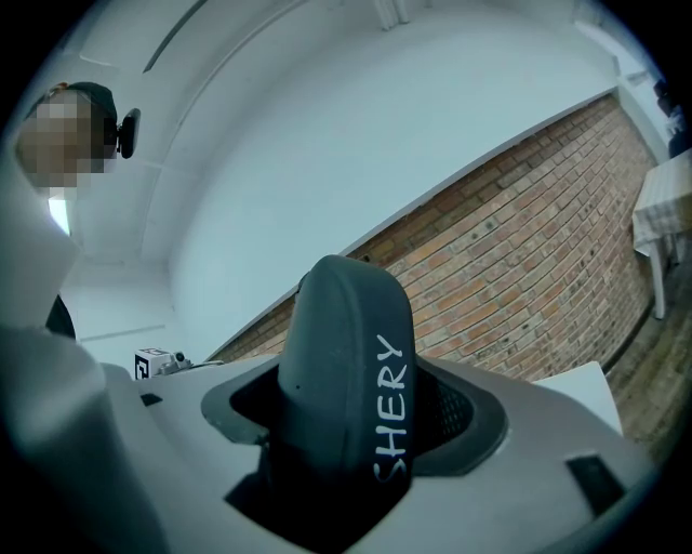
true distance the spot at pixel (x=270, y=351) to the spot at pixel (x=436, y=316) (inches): 42.5
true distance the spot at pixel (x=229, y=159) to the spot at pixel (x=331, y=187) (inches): 44.1
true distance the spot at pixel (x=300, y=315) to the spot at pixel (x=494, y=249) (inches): 31.4
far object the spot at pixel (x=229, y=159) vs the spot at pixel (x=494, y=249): spot at pixel (x=229, y=159)
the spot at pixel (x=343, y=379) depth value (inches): 2.5
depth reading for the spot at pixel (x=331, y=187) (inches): 26.2
